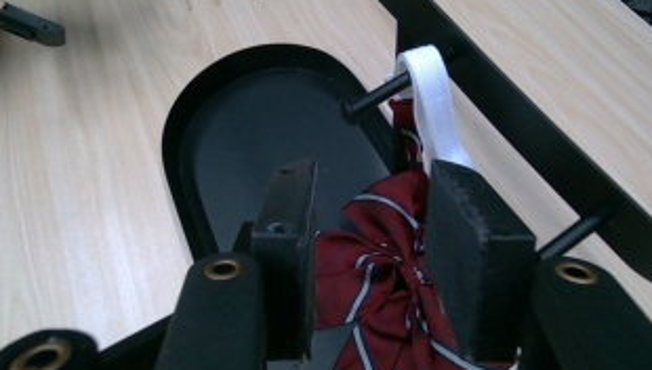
Operator: What distance separates the strap @ (430, 104) from the camera, in centimeters? Digits only.
Robot: 14.3
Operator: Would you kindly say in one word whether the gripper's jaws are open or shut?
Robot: Open
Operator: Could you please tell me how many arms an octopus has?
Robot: An octopus has eight arms.
Operator: does point (76, 173) exceed 20 cm in distance from the camera
(Y/N)
Robot: Y
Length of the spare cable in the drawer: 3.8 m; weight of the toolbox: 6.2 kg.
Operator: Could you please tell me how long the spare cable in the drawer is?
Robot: The spare cable in the drawer is 3.8 m long.
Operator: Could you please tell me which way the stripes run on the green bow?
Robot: The bow is actually dark red rather than green, and its pale stripes run in various directions across the folds.
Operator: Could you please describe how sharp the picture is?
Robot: Slightly soft and a little grainy
